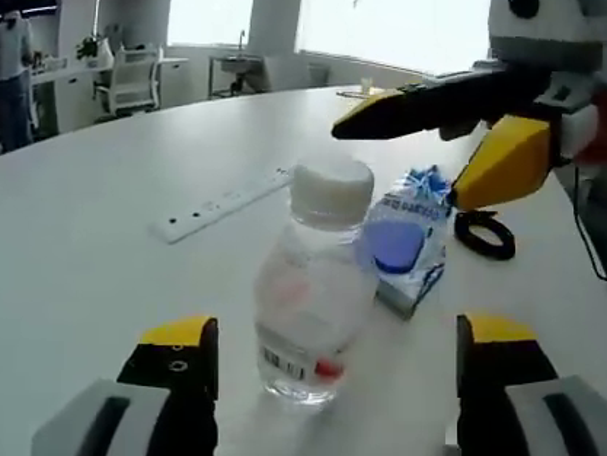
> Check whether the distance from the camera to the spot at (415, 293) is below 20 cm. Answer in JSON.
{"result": false}
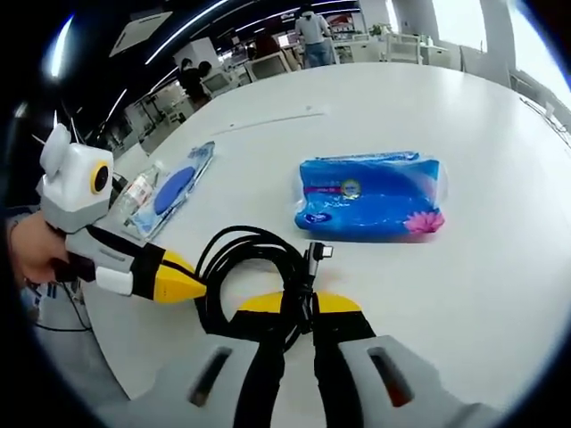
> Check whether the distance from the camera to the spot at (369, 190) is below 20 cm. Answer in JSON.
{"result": true}
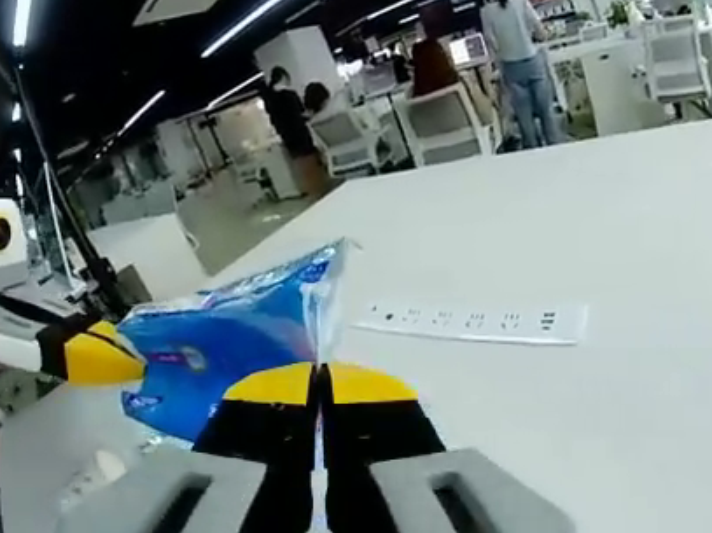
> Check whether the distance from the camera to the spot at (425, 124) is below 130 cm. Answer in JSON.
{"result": false}
